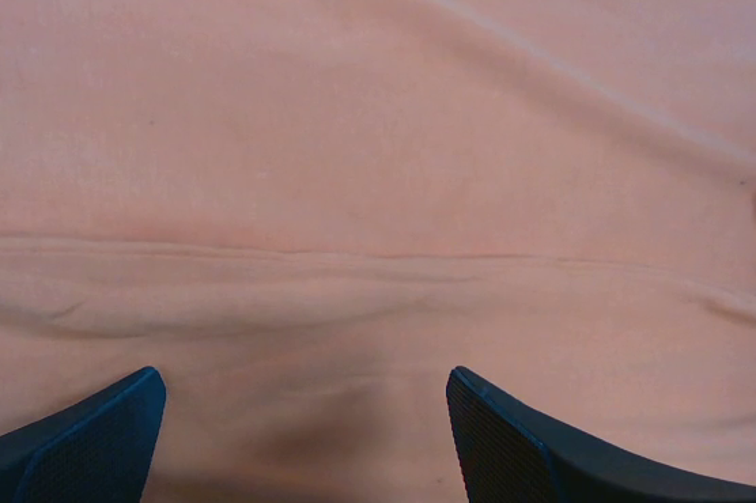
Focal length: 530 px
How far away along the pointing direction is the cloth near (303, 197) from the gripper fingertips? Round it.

6 centimetres

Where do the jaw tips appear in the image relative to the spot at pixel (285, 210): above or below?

below

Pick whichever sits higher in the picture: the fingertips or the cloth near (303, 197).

the cloth near (303, 197)

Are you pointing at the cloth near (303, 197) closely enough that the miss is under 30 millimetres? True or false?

true

